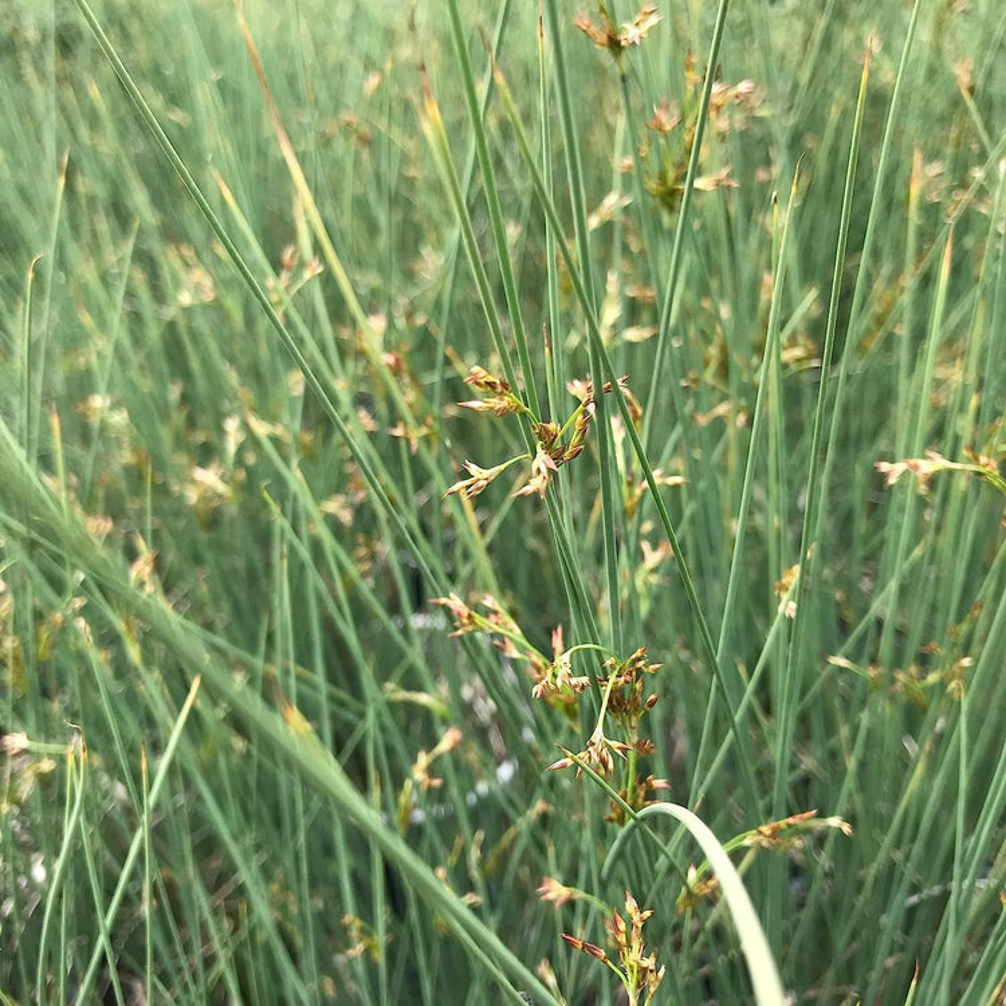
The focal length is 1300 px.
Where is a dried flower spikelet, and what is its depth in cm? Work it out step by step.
Pixel: (476, 479)
Edge pixels: (444, 495), (509, 462)
Size in pixels = sqrt((509 - 444)**2 + (495 - 462)**2) = 73 px
Actual size ~ 1.1 cm
Distance from the camera = focal length * actual size / size in pixels = 1300 * 1.1 / 73 = 19.6 cm
